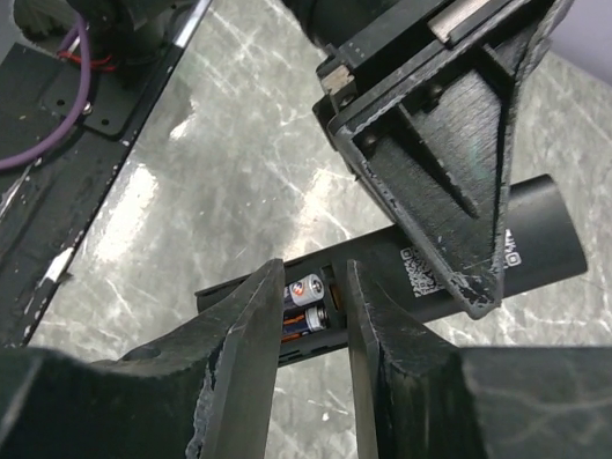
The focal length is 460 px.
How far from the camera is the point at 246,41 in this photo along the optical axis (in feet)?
1.564

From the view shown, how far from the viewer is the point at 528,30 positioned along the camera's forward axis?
15.8cm

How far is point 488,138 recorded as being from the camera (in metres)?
0.160

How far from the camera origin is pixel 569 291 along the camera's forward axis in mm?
513

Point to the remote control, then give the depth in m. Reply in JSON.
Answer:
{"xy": [535, 245], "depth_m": 0.161}

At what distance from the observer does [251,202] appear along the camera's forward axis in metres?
0.442

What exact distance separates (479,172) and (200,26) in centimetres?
39.9

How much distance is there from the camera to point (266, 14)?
0.490 metres

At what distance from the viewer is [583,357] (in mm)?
33

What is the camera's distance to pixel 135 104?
42.7 centimetres

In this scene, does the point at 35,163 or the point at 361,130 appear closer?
the point at 361,130

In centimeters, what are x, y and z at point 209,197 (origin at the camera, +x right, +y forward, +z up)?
(-9.0, 43.3, 3.1)

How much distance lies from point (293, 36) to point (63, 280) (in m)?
0.332

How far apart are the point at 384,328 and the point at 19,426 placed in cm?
6.7

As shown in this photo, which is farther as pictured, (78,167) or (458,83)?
(78,167)

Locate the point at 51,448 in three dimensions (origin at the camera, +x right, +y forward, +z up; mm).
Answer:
(-20, 37, -17)

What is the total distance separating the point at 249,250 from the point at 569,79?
19.23 inches

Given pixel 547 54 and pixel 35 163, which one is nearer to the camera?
pixel 35 163
